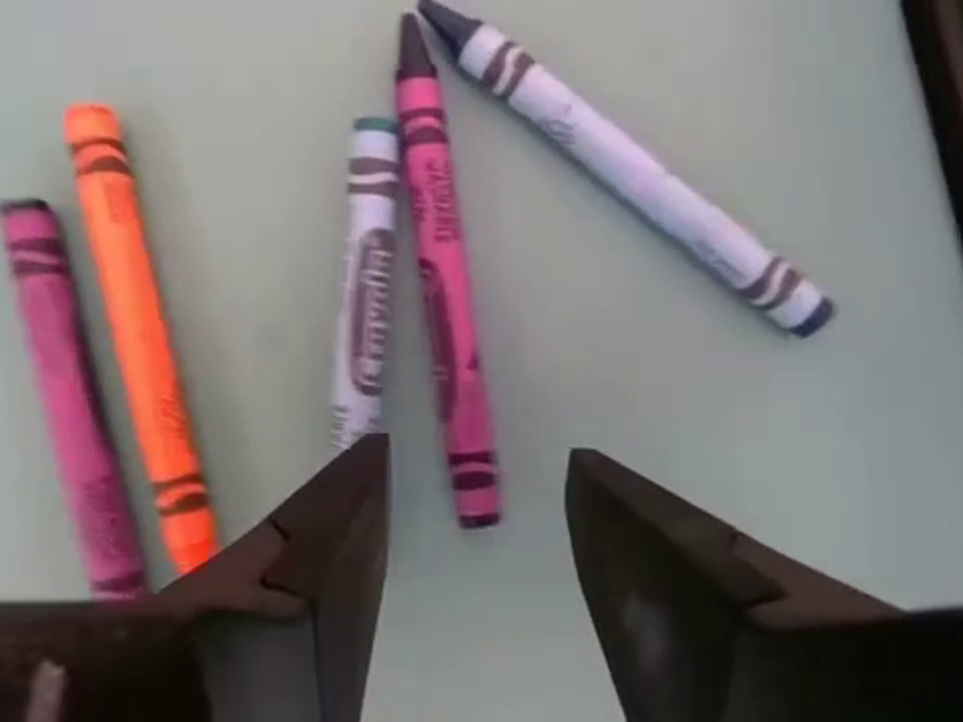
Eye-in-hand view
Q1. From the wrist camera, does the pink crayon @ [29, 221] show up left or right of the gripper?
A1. left

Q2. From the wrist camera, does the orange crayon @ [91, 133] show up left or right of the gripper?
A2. left

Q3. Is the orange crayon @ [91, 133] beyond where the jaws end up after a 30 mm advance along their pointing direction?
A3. no

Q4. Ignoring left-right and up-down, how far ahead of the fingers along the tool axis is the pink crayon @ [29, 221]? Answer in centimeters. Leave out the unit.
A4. 1.3

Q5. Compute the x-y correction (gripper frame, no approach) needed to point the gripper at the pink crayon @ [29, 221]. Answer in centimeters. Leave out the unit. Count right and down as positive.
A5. -7.7, -4.0

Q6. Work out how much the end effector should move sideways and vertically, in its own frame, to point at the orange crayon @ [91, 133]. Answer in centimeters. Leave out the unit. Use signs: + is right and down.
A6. -6.6, -5.4

